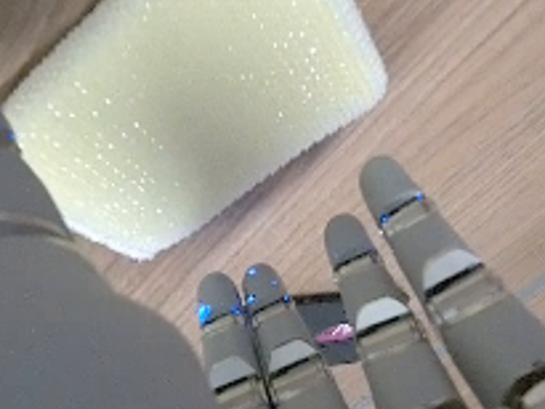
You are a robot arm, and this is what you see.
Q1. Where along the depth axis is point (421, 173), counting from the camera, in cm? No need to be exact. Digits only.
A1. 25

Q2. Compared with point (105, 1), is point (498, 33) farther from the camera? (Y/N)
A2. Y.

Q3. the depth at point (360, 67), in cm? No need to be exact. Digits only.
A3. 17

